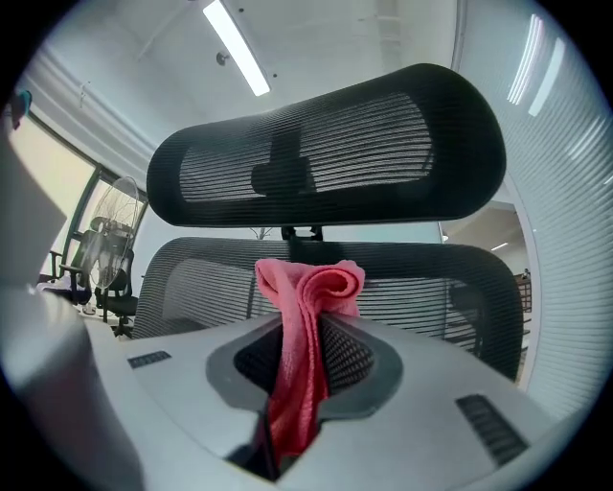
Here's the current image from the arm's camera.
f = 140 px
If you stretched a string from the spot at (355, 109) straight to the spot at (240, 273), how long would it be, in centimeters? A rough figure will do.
about 23 centimeters
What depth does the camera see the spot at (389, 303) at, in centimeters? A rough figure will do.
about 13 centimeters
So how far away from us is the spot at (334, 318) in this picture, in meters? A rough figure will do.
about 0.09 meters
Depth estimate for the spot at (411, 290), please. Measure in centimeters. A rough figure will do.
about 12 centimeters
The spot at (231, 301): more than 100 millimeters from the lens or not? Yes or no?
yes
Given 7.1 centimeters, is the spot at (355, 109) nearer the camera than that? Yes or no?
no
